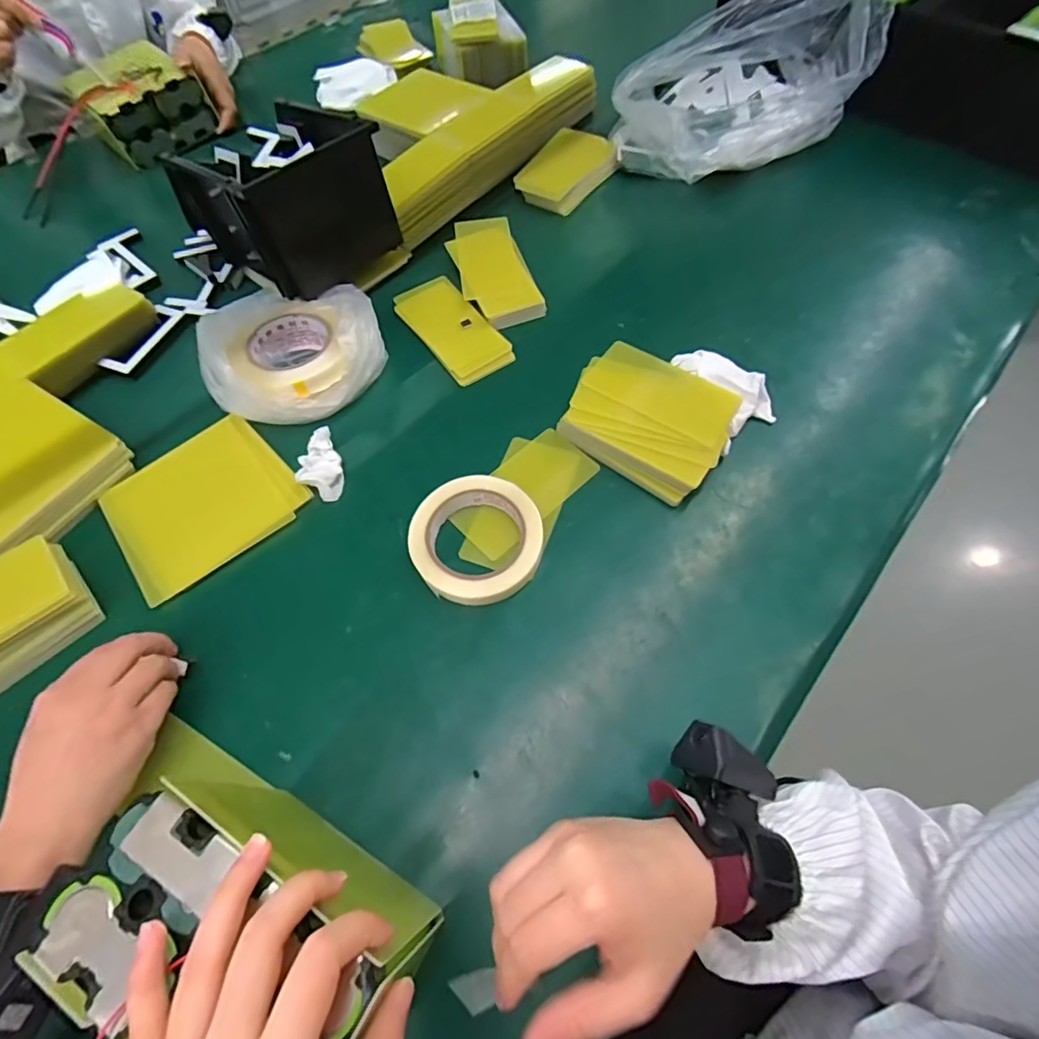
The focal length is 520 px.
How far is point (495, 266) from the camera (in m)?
0.60
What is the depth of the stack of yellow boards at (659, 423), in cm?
49.2
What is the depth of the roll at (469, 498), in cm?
44.4
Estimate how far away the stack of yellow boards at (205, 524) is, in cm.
48.6
